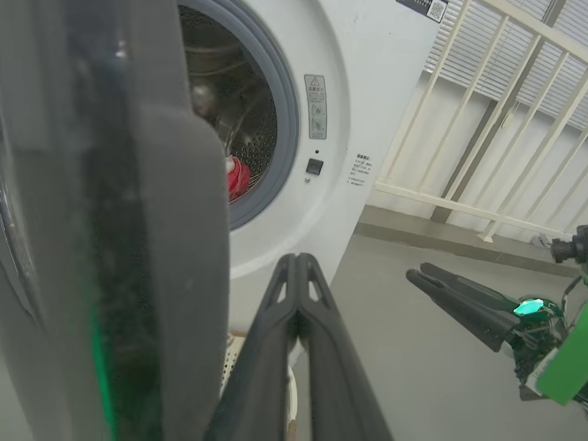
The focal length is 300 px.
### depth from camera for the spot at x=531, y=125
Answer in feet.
4.3

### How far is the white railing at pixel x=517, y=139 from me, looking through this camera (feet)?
4.3

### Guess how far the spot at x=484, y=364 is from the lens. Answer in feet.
2.8

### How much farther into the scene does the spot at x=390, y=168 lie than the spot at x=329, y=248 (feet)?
3.2

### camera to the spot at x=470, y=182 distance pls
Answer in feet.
4.9

